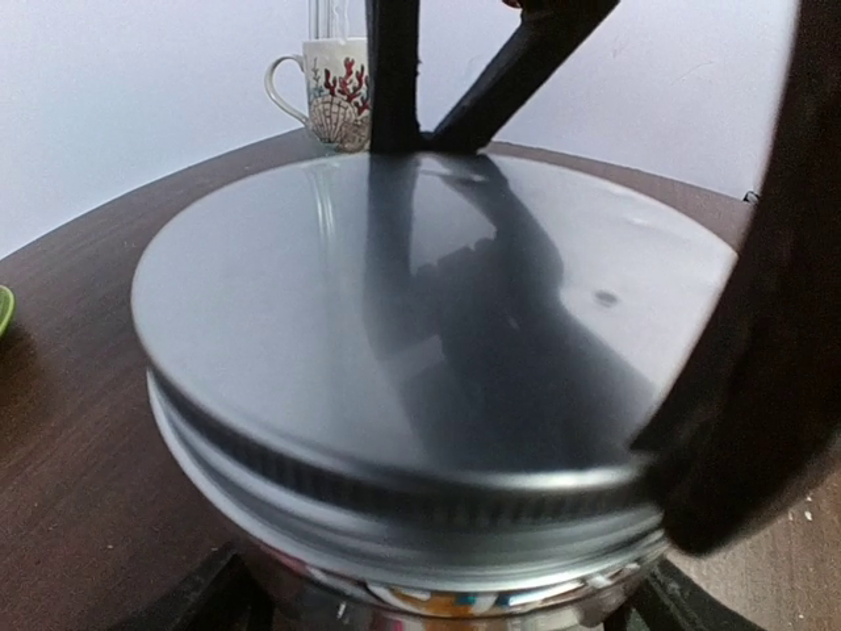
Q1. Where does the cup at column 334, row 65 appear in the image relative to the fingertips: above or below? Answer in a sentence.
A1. The cup at column 334, row 65 appears above the fingertips in the image.

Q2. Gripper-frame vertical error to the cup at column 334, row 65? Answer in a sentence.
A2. For the arm to point straight at the cup at column 334, row 65, its up/down shift in gripper coordinates is 167mm up.

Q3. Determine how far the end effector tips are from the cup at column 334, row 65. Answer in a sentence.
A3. Measured at the fingertips, my distance to the cup at column 334, row 65 is 423mm.

